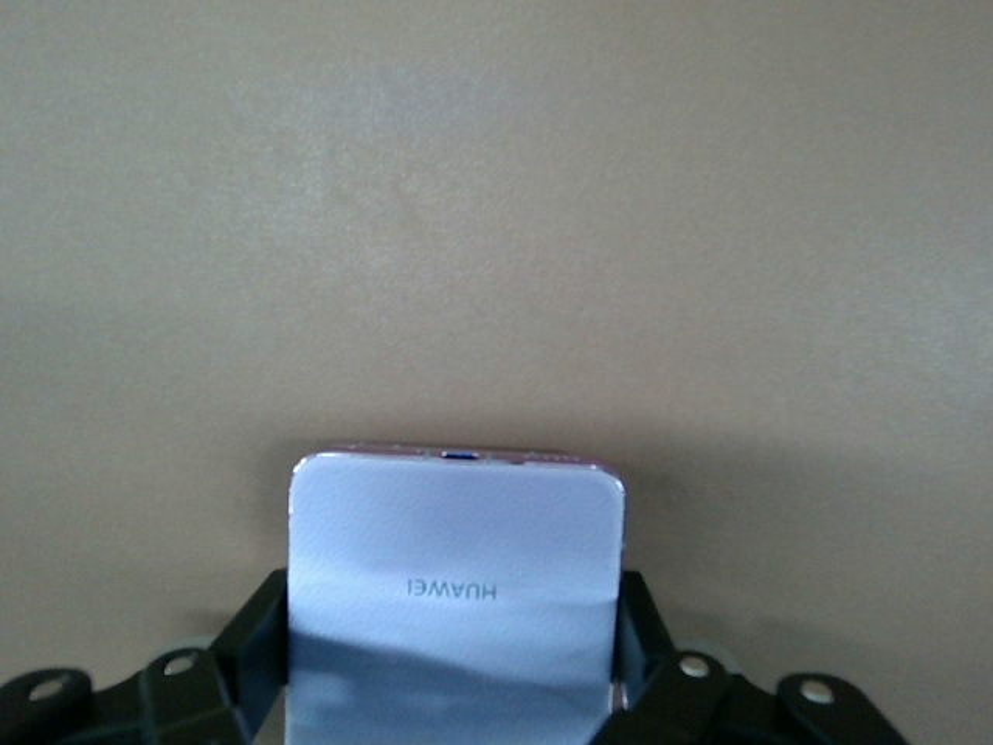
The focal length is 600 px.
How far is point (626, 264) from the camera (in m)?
0.147
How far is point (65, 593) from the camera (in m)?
0.147
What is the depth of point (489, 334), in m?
0.147
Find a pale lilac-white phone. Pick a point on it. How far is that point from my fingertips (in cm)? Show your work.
Where the fingertips would meet: pixel (460, 593), depth ≈ 16.4 cm
Pale lilac-white phone: pixel (456, 573), depth ≈ 13.3 cm
Ahead = object depth − fingertip depth = 13.3 − 16.4 = -3.1 cm
Right of the fingertips ≈ 0.1 cm
Down from the fingertips ≈ -1.6 cm
Distance = √(ahead² + right² + down²) = √((-3.1)² + 0.1² + (-1.6)²) = 3.5 cm
